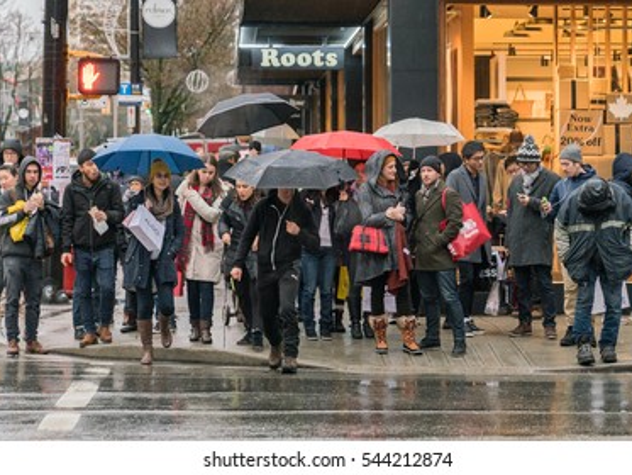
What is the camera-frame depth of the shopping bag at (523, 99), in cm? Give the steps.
Edges: (521, 85), (521, 118)
Real span across the view ≈ 41.3 cm
Span in the image = 118 − 85 = 33 px
Focal length ≈ 1500 px
Depth = focal length × real span / span in the image = 1500 × 41.3 / 33 = 1877.3 cm
